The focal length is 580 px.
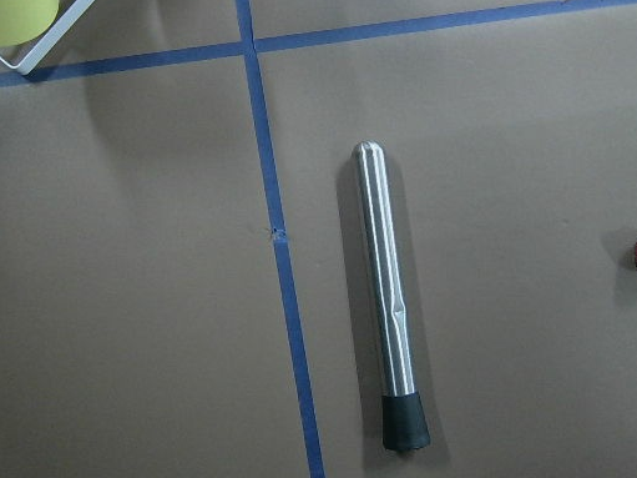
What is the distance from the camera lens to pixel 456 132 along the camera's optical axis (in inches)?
16.33

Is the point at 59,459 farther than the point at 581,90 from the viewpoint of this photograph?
No

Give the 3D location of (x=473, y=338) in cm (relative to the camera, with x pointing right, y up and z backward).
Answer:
(11.0, -7.1, -40.9)

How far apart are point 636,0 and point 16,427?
535 millimetres

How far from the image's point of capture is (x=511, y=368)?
409 millimetres

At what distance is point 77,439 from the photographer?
1.286 ft

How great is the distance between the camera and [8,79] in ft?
1.31

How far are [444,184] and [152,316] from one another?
22.3 centimetres

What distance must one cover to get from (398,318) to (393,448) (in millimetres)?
86

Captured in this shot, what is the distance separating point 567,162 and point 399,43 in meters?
0.15

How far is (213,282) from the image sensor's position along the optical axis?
15.80 inches

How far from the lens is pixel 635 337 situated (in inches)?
16.30

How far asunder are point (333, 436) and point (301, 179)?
0.18 meters

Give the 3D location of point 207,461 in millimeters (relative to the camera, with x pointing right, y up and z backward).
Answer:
(-75, -150, -396)

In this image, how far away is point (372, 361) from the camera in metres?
0.40

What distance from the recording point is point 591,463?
409 millimetres

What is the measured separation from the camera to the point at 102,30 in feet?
1.33

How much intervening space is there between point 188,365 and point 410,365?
151mm

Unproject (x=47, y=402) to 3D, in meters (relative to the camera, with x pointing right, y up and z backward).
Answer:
(-0.179, -0.108, -0.392)
